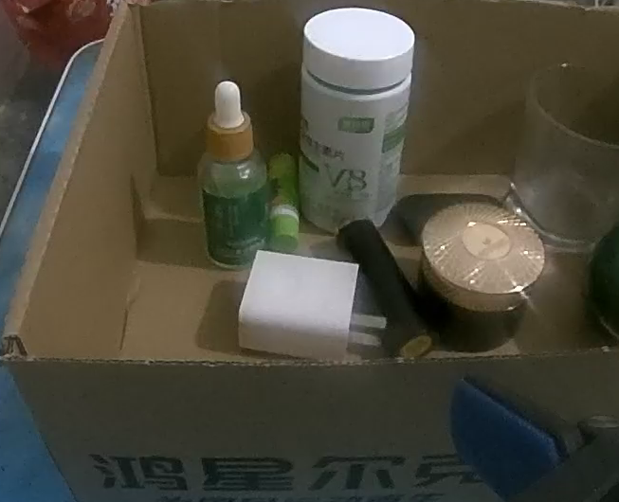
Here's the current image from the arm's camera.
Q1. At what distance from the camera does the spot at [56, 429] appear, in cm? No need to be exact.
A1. 21

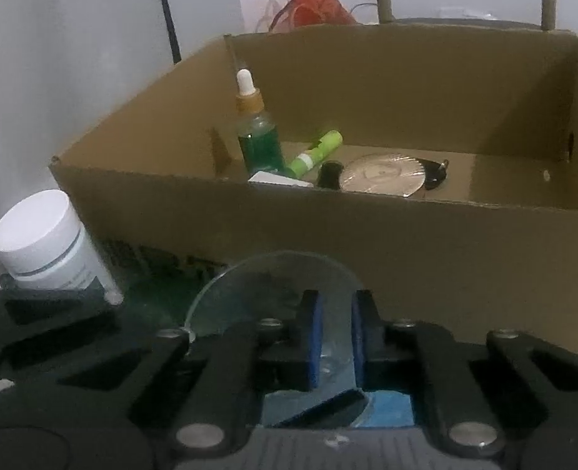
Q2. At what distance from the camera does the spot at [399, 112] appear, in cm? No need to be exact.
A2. 37

